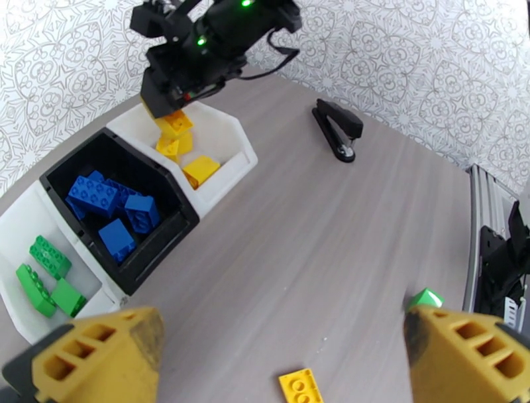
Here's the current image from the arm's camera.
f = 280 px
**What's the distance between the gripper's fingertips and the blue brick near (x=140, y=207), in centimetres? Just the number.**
23.7

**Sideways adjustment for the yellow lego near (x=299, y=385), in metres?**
0.018 to the right

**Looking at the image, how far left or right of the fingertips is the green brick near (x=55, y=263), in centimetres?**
26.0 to the left

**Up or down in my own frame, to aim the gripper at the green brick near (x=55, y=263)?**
down

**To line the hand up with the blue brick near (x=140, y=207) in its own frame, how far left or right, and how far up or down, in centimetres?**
14.9 to the left / 5.5 down

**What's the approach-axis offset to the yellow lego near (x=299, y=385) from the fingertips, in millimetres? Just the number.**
48

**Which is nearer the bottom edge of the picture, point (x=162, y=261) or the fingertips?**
the fingertips

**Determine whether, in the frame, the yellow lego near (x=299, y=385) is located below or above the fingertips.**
below

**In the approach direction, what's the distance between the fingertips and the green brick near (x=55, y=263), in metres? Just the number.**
0.109

